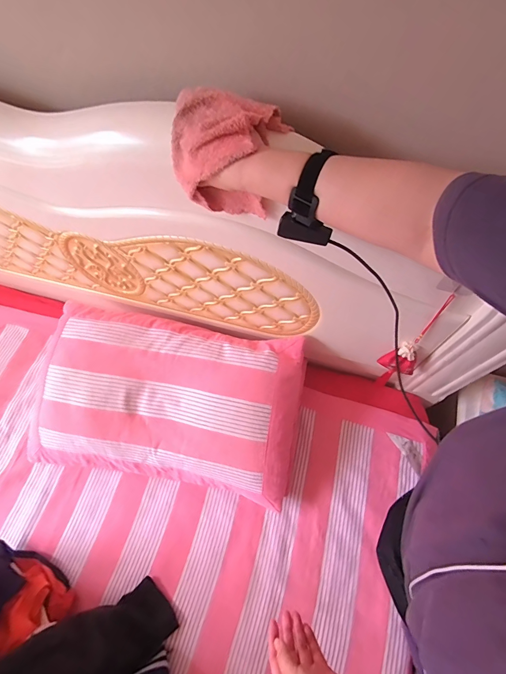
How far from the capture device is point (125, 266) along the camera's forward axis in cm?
79.1

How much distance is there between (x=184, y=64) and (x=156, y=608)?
3.483ft

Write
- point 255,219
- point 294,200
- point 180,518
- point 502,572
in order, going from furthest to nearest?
point 180,518
point 255,219
point 294,200
point 502,572

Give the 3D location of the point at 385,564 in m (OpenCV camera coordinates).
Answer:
(0.212, 0.364, 0.542)

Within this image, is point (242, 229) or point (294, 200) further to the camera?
point (242, 229)

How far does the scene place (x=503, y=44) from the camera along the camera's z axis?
0.251 meters

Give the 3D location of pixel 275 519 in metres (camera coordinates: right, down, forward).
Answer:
(0.056, 0.451, 0.842)

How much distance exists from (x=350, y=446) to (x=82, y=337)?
735mm

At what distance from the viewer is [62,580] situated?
81.7 cm

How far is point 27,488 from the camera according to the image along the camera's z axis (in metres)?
0.886

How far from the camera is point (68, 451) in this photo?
0.860 m

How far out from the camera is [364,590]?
0.783 metres

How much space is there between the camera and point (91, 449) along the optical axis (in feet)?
2.791

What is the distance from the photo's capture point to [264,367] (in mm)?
778

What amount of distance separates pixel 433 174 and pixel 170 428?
2.344 ft

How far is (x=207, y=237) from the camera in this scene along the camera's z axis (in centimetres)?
60.7

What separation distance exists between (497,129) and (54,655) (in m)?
1.066

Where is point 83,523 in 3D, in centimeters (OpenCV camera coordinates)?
(-43.4, 47.7, 88.6)

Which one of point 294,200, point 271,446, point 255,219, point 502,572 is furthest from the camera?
point 271,446

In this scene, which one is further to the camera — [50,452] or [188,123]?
[50,452]

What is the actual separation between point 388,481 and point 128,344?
2.405ft

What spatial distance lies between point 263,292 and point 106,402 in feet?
1.527

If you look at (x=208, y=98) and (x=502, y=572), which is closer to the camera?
(x=502, y=572)
